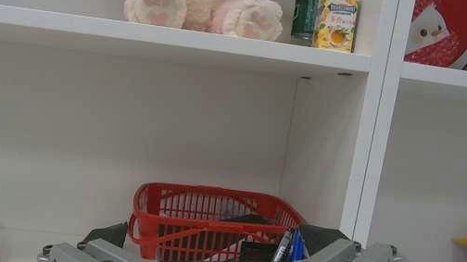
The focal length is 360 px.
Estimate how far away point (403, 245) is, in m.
0.712
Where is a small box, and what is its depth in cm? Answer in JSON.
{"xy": [337, 5], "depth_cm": 43.8}
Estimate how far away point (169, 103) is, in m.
0.636
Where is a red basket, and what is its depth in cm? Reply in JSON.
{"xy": [175, 230], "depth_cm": 48.3}
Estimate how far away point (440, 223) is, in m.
0.711
